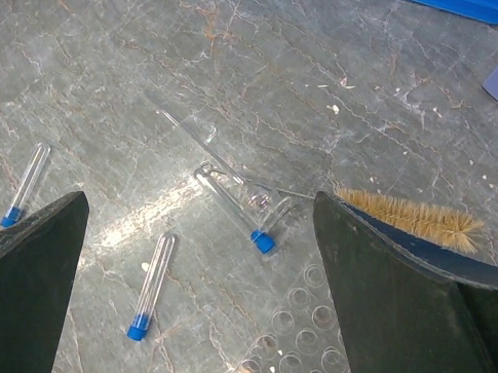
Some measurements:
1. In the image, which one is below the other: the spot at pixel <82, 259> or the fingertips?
The spot at pixel <82, 259>
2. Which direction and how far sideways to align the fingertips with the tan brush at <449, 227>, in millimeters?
Right 163 millimeters
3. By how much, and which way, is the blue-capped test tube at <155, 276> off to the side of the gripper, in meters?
Left 0.037 meters
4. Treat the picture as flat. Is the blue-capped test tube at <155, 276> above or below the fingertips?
Below
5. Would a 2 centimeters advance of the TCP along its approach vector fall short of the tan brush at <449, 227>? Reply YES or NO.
YES
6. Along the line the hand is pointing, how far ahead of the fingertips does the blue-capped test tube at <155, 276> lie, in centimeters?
5.2 centimeters
